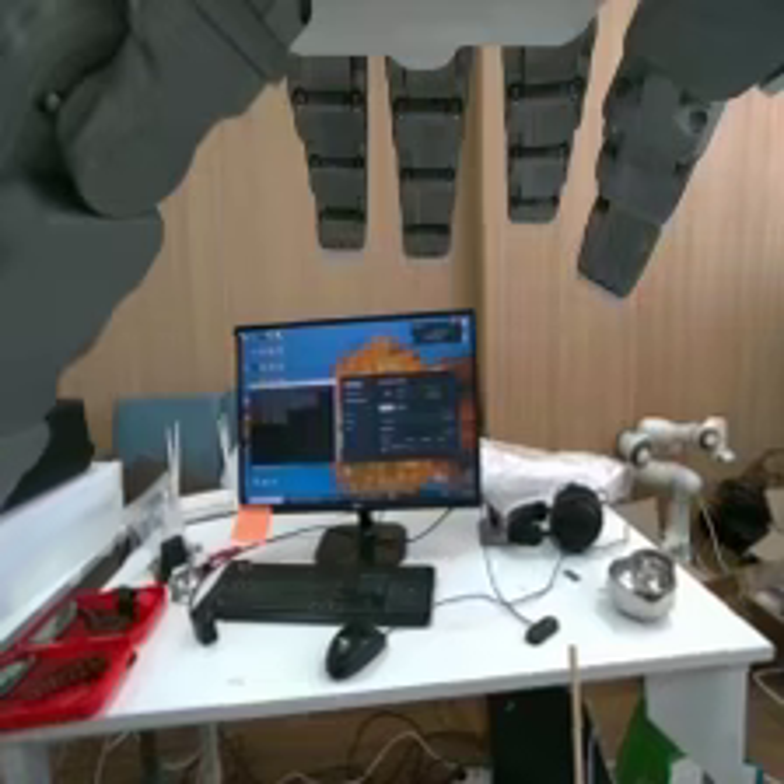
Prompt: If the shiny bowl at [642, 582] were laid flat and centered on top of the monitor, would it overhang the edges?
Response: No

Prompt: Which one would leave more free room on a small plate if set down on it, the monitor or the shiny bowl at [642, 582]?
Response: The shiny bowl

Prompt: Sorting the monitor and the mouse by pixel row counted from the top, smallest first, which ends up first in the list: the mouse or the monitor?
Response: The monitor

